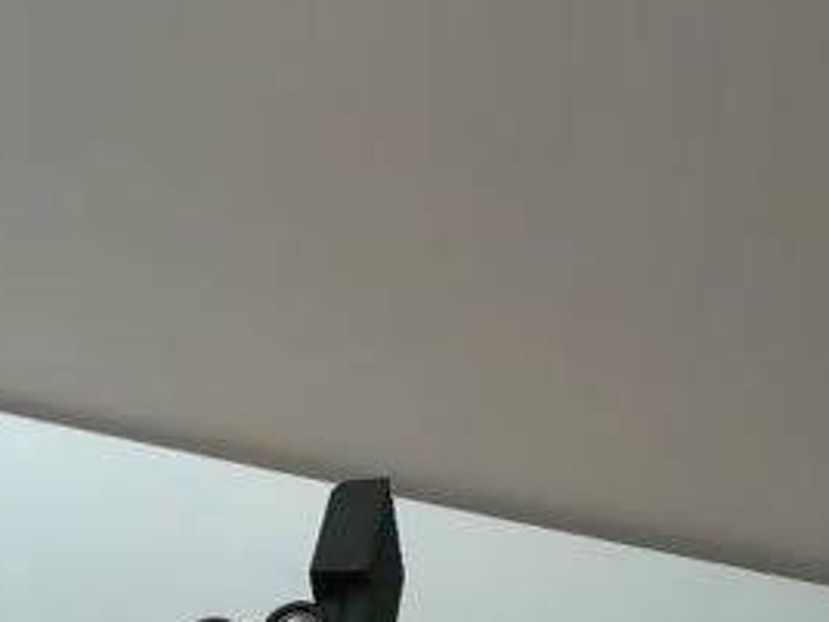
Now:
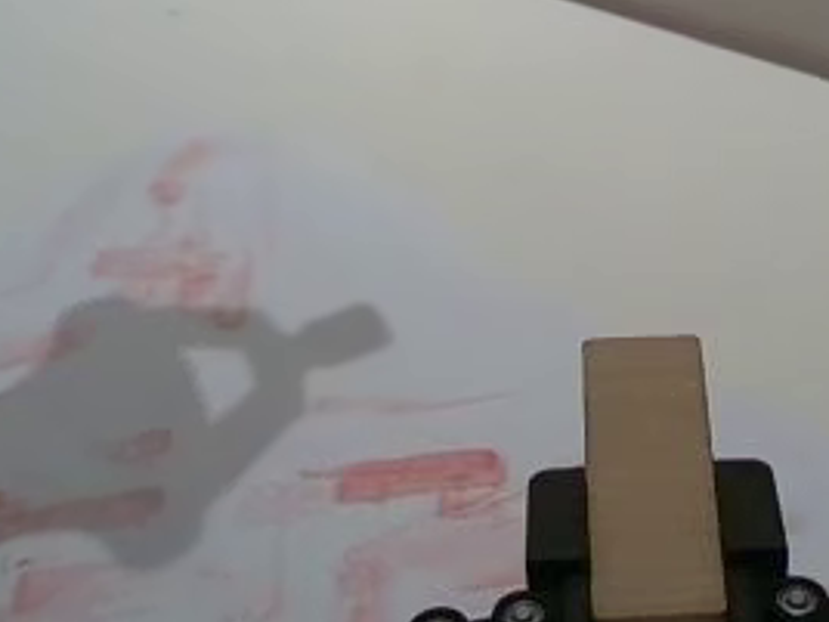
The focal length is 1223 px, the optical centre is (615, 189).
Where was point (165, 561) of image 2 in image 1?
out of view
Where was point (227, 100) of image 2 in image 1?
out of view
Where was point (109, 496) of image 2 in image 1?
out of view
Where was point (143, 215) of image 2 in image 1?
out of view
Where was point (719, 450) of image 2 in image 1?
out of view
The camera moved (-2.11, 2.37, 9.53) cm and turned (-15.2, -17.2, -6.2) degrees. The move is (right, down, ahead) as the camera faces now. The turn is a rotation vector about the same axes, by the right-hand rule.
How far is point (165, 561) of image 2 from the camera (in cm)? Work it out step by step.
In image 1: out of view, so can't triangulate
Depth ~ 28.2 cm
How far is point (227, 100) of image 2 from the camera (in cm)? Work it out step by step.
In image 1: out of view, so can't triangulate
Depth ~ 43.3 cm
